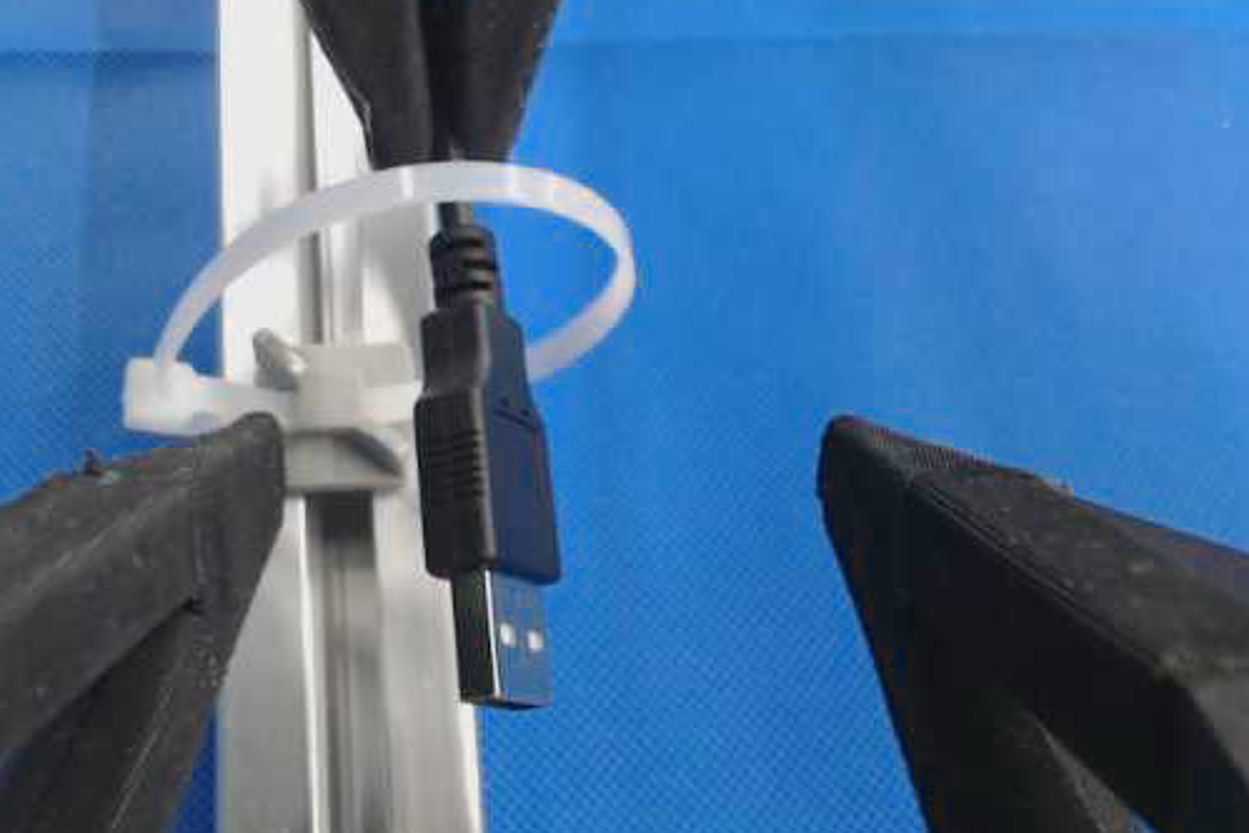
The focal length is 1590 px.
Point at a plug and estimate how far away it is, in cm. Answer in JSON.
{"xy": [489, 521], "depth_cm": 14.6}
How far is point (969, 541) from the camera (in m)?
0.115
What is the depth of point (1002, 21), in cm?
28.1
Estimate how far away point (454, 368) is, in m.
0.155
